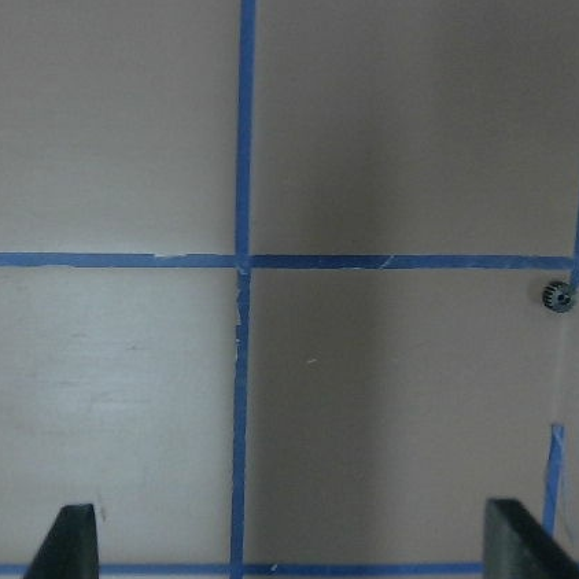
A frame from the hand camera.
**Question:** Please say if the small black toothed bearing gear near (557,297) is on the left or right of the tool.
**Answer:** Right.

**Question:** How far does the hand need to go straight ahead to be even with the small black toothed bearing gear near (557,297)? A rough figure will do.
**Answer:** 0.30 meters.

